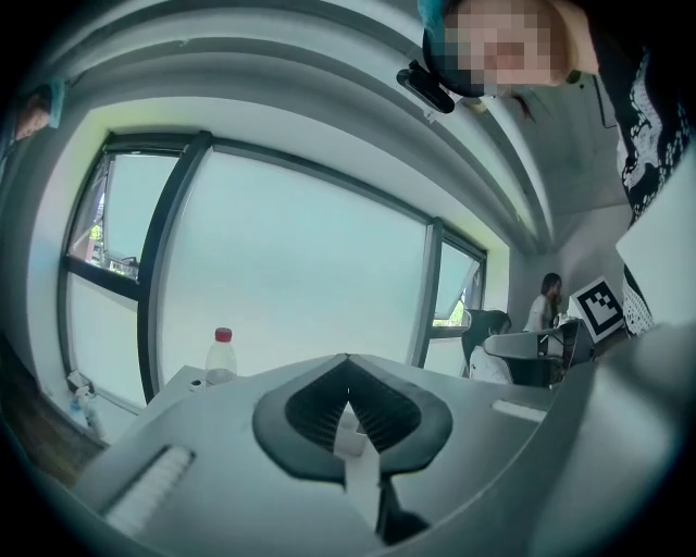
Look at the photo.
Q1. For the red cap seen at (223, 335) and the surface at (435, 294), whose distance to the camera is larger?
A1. The surface at (435, 294)

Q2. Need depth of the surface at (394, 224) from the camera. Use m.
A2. 1.129m

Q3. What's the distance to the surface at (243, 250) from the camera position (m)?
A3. 0.736m

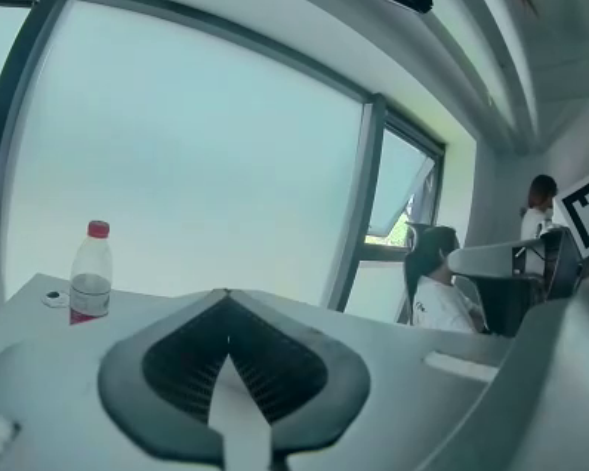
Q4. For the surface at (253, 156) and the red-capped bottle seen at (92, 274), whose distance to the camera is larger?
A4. The surface at (253, 156)

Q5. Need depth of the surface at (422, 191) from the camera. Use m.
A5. 1.840m

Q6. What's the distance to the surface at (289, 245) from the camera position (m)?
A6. 1.148m

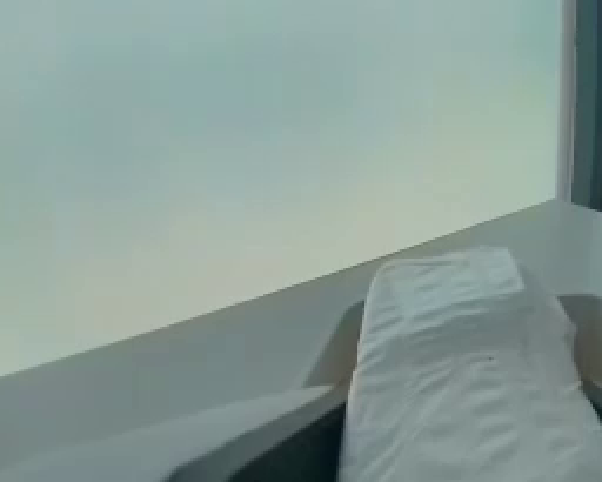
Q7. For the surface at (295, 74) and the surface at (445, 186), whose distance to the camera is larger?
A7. The surface at (445, 186)

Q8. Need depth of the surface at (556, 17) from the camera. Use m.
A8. 0.645m

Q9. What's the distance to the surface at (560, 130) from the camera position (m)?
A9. 0.754m

